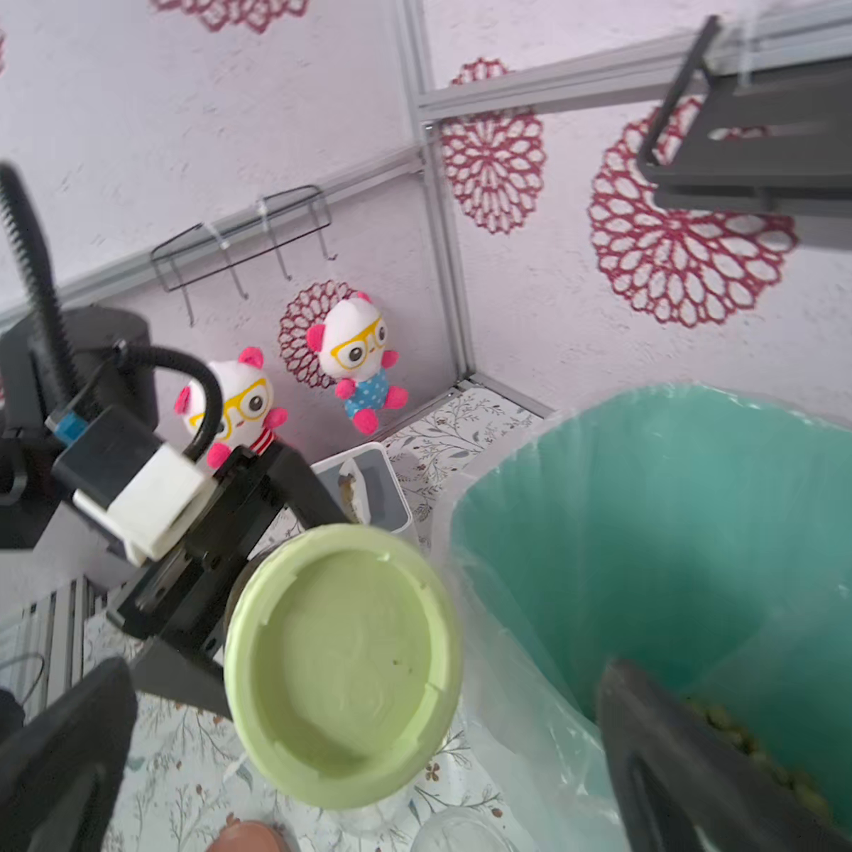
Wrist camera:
1. Can you tell whether the pale green lid is broader than 42 millimetres? Answer yes or no.
Yes.
2. Depth reading at the pale green lid, in millimetres?
150
